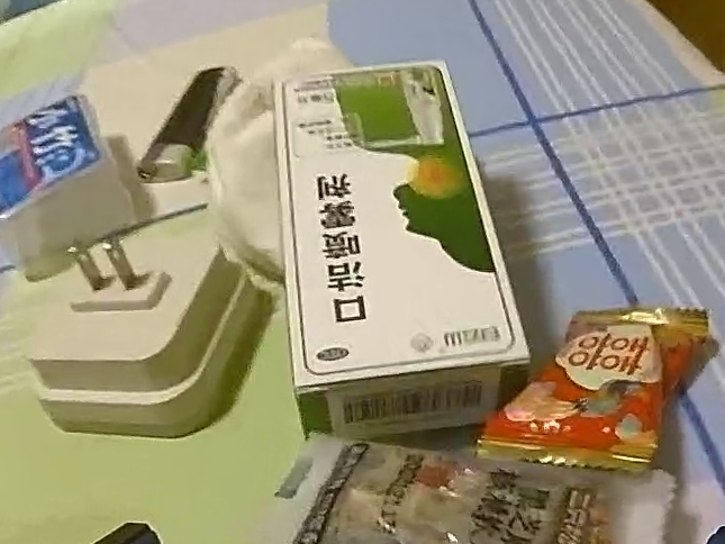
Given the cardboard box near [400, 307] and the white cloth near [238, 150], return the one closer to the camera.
The cardboard box.
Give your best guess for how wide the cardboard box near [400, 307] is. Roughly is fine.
0.06 m.
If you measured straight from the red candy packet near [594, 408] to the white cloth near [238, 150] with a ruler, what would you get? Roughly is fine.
0.15 m.
